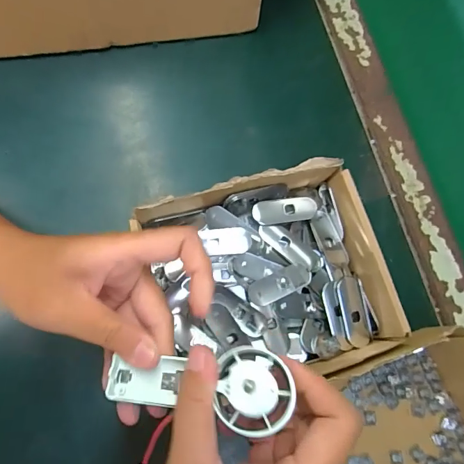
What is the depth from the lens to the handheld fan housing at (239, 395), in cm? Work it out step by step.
Opposite edges: (113, 355), (296, 405)
Real size across the line of sight ≈ 9.5 cm
Apparent size = √((296 − 113)² + (405 − 355)²) = 190 px
Focal length ≈ 390 px
Depth = focal length × real size ÷ apparent size = 390 × 9.5 ÷ 190 = 19.5 cm
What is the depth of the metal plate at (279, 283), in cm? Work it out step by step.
Opposite edges: (249, 301), (309, 271)
Real size across the line of sight ≈ 5.0 cm
Apparent size = √((309 − 249)² + (301 − 271)²) = 67 px
Depth = focal length × real size ÷ apparent size = 390 × 5.0 ÷ 67 = 29.1 cm
